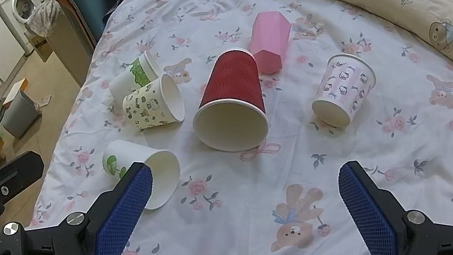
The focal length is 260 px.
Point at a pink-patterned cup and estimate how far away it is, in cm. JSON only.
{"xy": [350, 79], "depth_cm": 28.9}
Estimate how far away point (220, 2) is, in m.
0.592
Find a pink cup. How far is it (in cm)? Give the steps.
Position in the image: (270, 33)
Endpoints: (251, 39), (287, 45)
Apparent size = sqrt((287 - 251)^2 + (45 - 39)^2) = 36 px
Real size ≈ 5.8 cm
Distance = focal length * real size / apparent size = 260 * 5.8 / 36 = 41.9 cm
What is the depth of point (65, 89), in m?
1.362
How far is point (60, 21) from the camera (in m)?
0.730
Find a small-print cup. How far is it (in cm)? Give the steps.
Position in the image: (156, 104)
Endpoints: (146, 85), (159, 125)
Apparent size = sqrt((159 - 146)^2 + (125 - 85)^2) = 42 px
Real size ≈ 5.6 cm
Distance = focal length * real size / apparent size = 260 * 5.6 / 42 = 34.7 cm
